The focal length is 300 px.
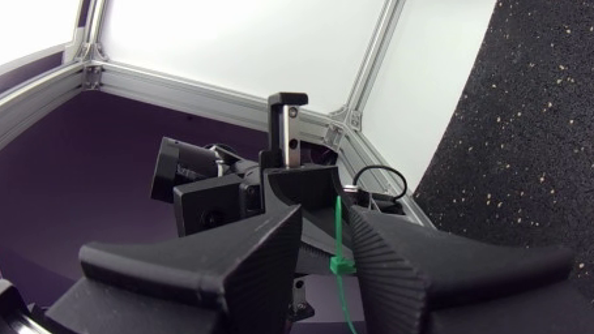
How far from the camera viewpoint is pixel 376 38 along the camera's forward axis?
695 millimetres

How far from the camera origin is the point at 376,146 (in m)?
0.678

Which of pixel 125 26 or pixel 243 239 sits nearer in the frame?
pixel 243 239

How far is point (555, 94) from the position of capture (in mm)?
244

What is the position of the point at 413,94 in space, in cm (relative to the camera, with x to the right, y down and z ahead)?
(23.9, -14.8, 56.8)

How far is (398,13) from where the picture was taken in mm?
656

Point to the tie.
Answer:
[341, 265]

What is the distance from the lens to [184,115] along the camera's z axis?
2838mm

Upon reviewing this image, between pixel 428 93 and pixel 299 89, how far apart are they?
0.364 m

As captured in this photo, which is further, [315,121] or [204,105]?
[315,121]

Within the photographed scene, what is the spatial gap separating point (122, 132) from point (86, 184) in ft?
2.731

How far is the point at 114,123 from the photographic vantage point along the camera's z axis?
242.7 centimetres

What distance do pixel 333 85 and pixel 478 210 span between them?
0.539 meters

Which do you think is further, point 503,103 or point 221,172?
point 503,103

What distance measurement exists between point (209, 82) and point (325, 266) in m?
0.692

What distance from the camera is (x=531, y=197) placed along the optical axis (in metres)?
0.268

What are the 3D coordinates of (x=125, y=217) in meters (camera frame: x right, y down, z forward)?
(-1.124, 0.353, 1.701)

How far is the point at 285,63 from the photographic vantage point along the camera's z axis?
0.734 meters
